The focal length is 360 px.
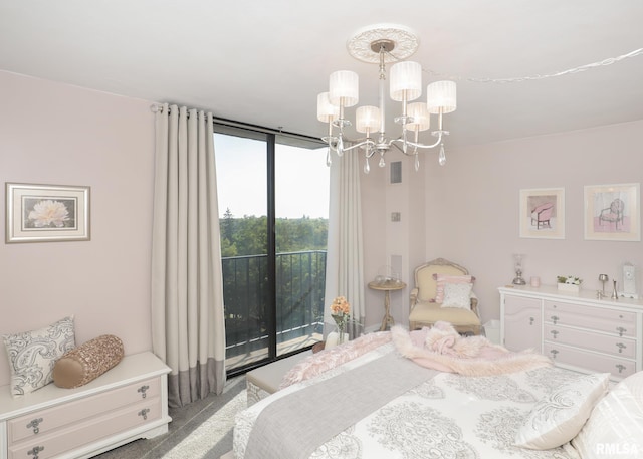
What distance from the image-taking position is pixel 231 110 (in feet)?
10.7

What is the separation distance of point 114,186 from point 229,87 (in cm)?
122

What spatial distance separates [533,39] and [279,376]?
8.54ft

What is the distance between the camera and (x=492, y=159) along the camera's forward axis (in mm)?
4539

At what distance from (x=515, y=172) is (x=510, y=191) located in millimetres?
234

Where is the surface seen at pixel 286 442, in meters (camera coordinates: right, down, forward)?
(-0.15, 0.91, 1.54)

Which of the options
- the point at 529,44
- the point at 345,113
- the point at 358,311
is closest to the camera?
the point at 529,44

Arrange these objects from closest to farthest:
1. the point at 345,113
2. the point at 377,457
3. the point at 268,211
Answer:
1. the point at 377,457
2. the point at 345,113
3. the point at 268,211

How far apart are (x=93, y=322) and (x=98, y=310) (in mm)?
94

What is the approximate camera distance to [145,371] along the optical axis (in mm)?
2629

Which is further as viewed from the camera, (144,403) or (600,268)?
(600,268)

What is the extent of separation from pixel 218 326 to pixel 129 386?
2.99ft

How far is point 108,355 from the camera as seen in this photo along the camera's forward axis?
8.51 feet

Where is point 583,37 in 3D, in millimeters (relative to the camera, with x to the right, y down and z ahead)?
(1403, -1028, 1930)

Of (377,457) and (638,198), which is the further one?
(638,198)

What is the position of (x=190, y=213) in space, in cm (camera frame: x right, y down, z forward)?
(-116, -14, 317)

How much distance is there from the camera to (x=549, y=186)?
412 centimetres

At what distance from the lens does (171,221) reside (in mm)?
3053

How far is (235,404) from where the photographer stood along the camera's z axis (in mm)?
3127

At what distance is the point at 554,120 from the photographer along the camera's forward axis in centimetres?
351

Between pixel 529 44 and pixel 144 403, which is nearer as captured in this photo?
pixel 529 44

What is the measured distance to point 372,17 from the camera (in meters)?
1.74

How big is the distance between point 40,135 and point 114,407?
77.6 inches
